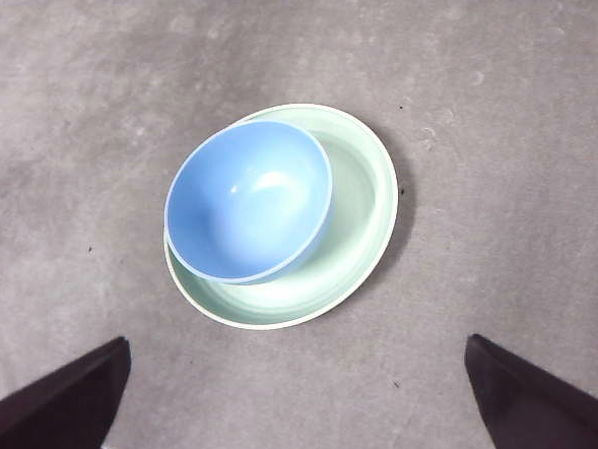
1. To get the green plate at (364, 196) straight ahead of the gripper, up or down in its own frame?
down
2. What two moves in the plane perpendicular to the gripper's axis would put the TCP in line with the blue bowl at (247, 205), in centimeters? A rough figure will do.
left by 4 centimeters / down by 4 centimeters
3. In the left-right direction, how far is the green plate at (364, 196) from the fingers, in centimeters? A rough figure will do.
right by 5 centimeters
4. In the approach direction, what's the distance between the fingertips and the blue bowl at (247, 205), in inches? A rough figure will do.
11 inches
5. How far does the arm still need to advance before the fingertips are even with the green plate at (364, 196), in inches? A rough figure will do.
10 inches
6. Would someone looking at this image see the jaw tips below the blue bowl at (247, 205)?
yes
